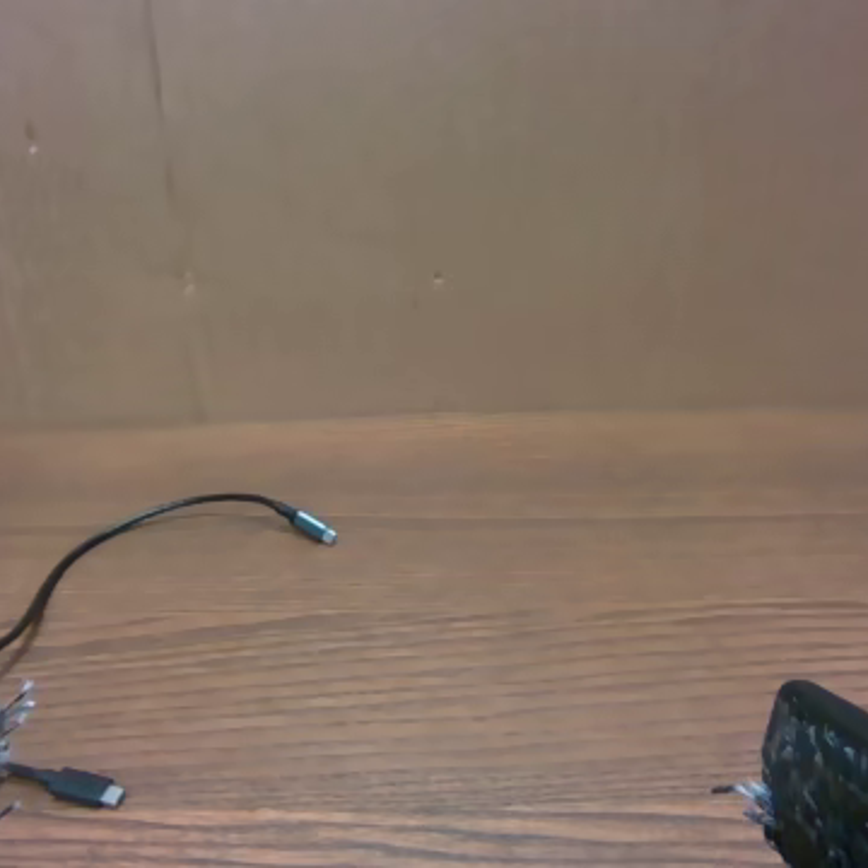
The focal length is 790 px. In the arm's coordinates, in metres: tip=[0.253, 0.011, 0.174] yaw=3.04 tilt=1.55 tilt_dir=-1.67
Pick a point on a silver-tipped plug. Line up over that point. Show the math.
Silver-tipped plug: pixel (307, 522)
Going straight down, the gripper lands: below the picture
Gap right in the picture: about -0.061 m
Gap up in the picture: about 0.335 m
Picture right, in the arm's axes = (cos(yaw), sin(yaw)) = (cos(3.04), sin(3.04)) = (-0.995, 0.101)
Picture up, in the arm's axes = (-sin(yaw), cos(yaw)) = (-0.101, -0.995)
Move = gap right * picture right + gap up * picture up = -0.061 * (-0.995, 0.101) + 0.335 * (-0.101, -0.995) = (0.027, -0.339) m
Target = tip + move = (0.253, 0.011) + (0.027, -0.339) = (0.280, -0.328) m
Length of the move = sqrt(0.027^2 + (-0.339)^2) = 0.340 m
Lined up already (within 0.02 m)? 0.340 >= 0.02, so no
